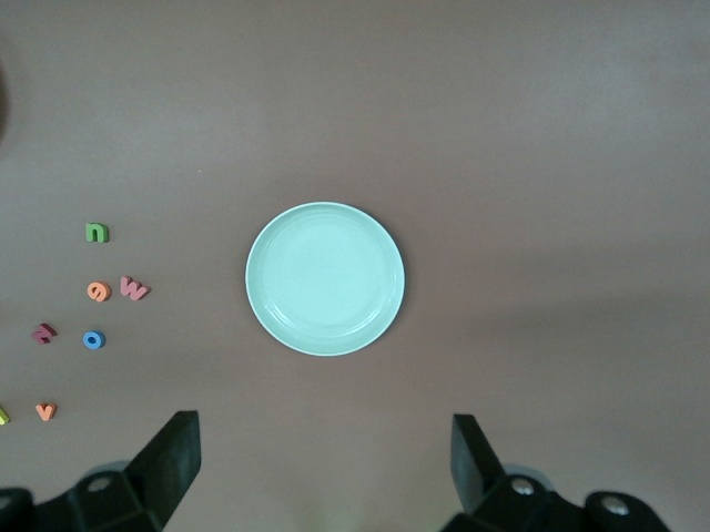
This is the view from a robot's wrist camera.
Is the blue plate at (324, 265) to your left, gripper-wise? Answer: Yes
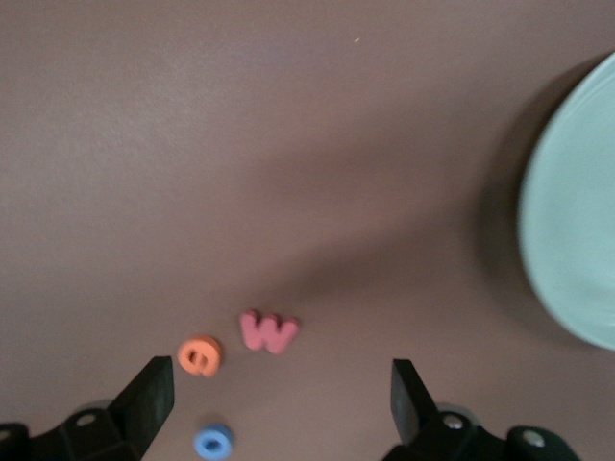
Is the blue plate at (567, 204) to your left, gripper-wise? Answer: No
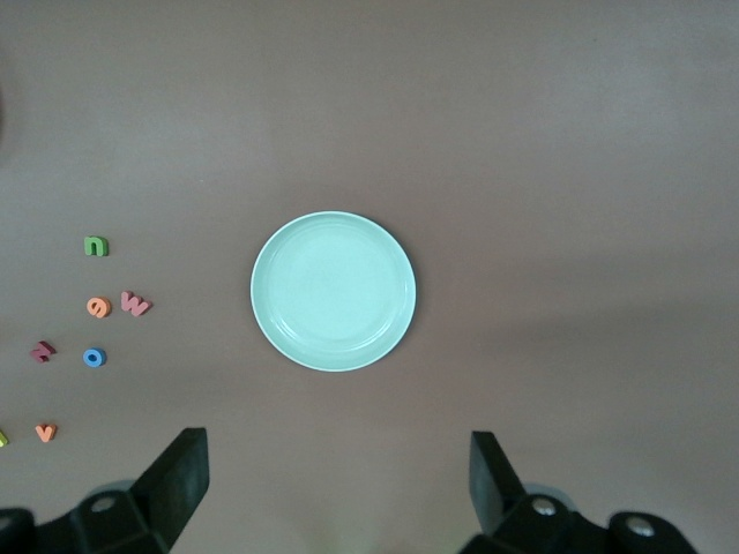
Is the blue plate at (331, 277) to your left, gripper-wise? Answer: Yes
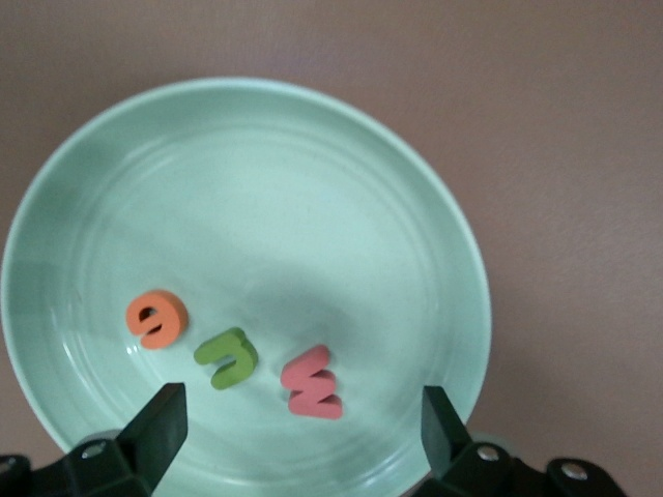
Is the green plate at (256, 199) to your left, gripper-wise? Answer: Yes
